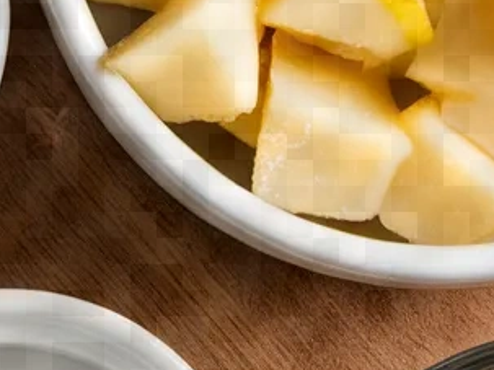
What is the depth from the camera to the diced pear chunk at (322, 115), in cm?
58.7
